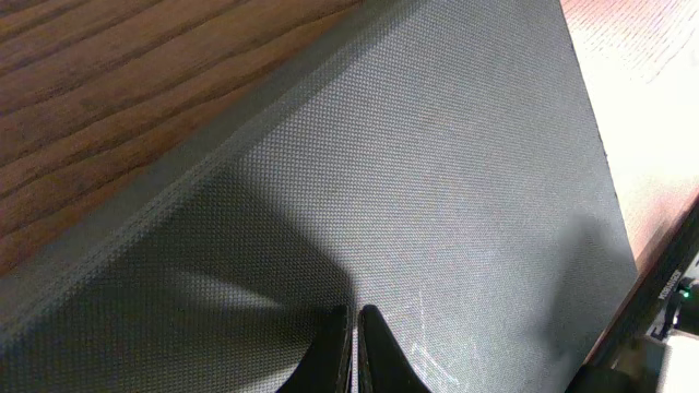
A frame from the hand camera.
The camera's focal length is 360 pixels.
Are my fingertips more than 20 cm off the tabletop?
No.
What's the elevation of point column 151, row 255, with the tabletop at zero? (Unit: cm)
8.2 cm.
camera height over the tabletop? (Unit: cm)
16.1 cm.
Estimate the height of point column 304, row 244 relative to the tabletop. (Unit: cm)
8.2 cm.
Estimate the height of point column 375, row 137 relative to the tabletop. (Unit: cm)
8.1 cm.
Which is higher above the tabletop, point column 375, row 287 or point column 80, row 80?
Point column 375, row 287.
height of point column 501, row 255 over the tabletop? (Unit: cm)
8.5 cm.
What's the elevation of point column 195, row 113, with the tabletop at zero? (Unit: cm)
0.0 cm.
